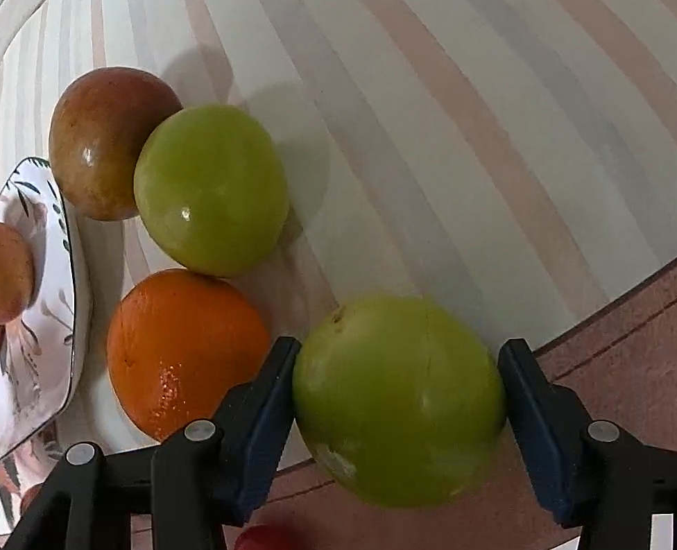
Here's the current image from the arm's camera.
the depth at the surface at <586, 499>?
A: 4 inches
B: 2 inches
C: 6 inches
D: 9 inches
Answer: B
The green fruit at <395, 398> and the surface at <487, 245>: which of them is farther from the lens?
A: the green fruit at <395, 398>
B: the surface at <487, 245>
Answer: B
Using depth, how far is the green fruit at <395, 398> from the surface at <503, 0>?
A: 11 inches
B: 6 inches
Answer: B
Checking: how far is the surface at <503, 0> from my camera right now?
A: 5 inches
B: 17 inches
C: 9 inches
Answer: A
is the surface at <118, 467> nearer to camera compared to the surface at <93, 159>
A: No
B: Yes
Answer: B
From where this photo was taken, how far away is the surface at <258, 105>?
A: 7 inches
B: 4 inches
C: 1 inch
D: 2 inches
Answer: A
